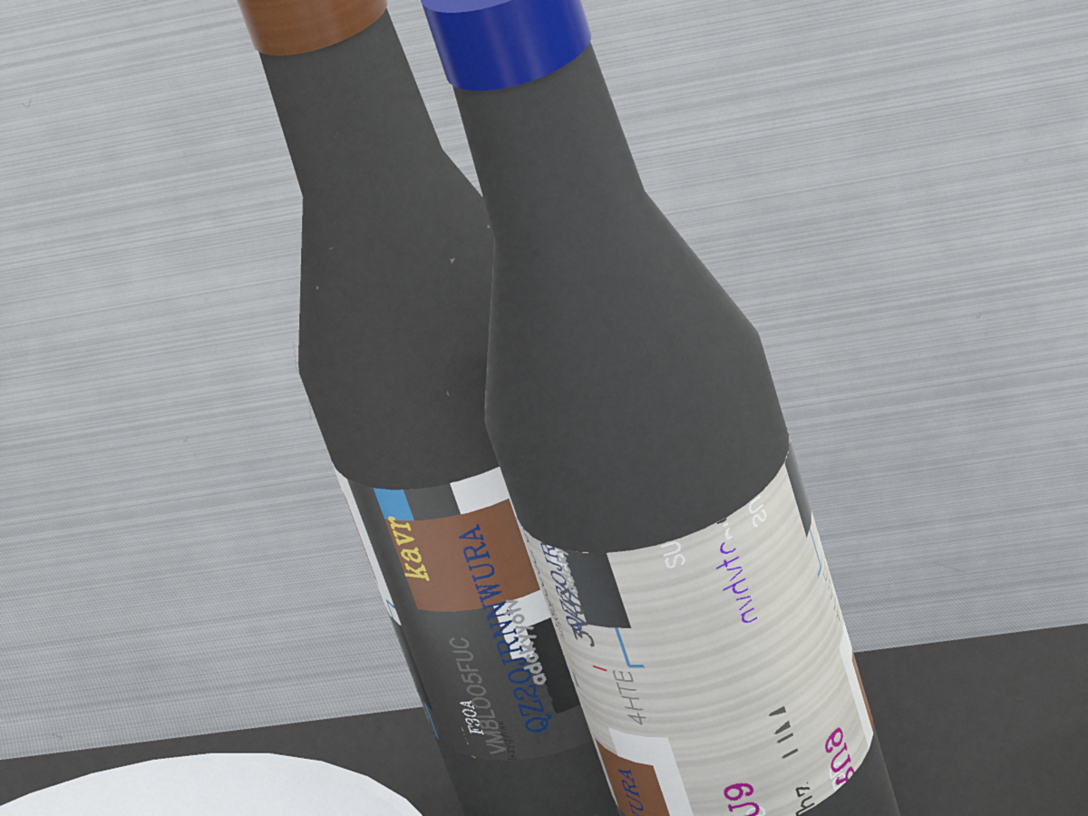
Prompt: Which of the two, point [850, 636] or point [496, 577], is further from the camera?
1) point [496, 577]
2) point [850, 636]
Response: 2)

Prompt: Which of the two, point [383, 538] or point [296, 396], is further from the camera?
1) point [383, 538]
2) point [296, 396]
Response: 2)

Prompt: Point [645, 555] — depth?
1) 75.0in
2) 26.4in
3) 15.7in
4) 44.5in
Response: 2)

